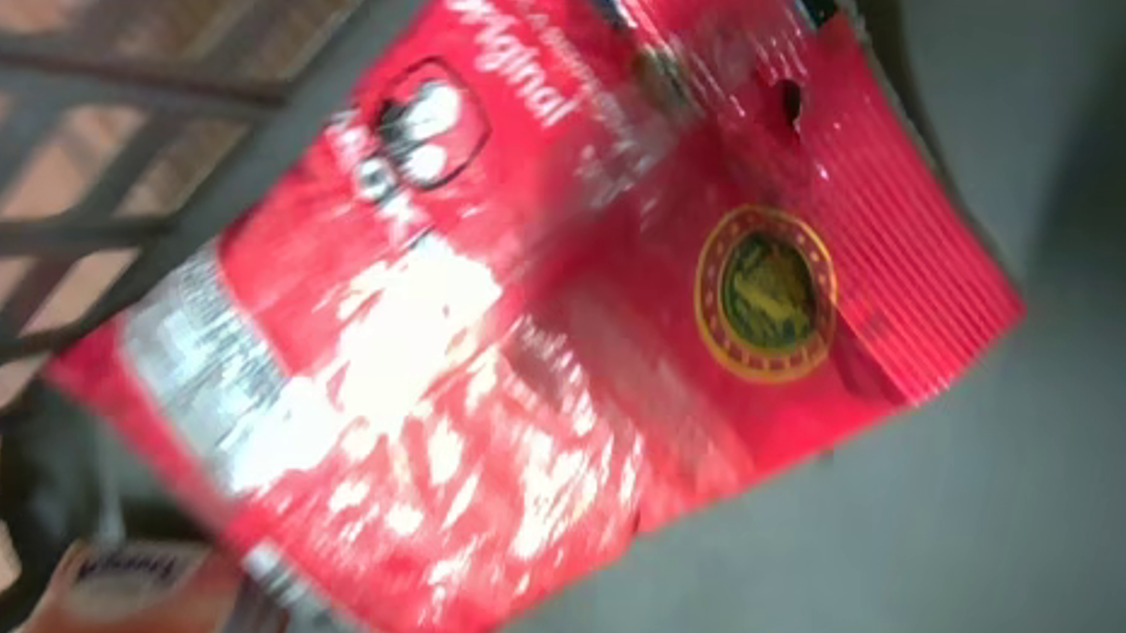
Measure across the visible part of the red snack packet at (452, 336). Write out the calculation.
Actual span ≈ 14.4 cm
Opposite edges: (188, 499), (874, 79)
Apparent span = √((874 - 188)² + (499 - 79)²) = 804 px
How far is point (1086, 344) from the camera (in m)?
0.131
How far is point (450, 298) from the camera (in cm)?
12.4
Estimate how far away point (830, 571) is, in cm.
15.5
